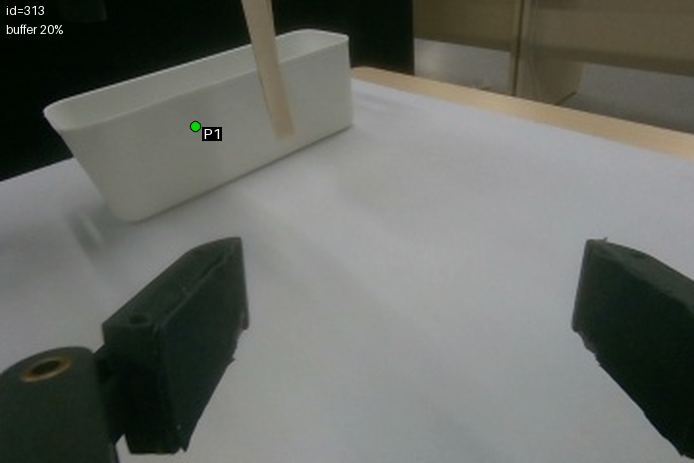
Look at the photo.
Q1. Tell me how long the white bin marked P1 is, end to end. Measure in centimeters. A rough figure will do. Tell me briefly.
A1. Estimated 26 centimeters.

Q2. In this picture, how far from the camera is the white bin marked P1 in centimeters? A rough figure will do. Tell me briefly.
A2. Approximately 36 centimeters.

